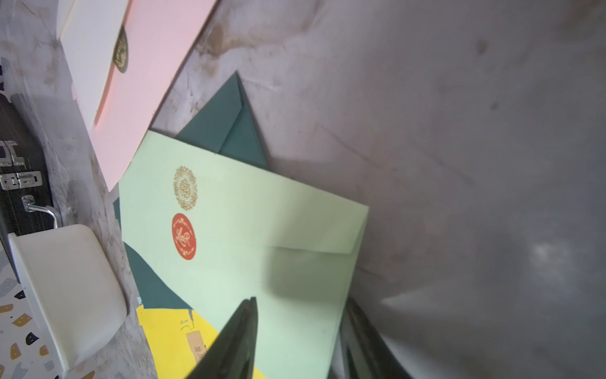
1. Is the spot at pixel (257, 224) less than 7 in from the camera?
yep
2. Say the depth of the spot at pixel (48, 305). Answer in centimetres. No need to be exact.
~21 cm
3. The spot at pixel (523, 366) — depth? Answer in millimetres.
~65 mm
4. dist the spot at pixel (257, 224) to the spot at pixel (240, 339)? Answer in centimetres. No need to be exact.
~5 cm
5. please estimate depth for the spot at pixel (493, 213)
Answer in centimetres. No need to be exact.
~6 cm
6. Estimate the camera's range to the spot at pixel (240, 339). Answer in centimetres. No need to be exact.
~7 cm
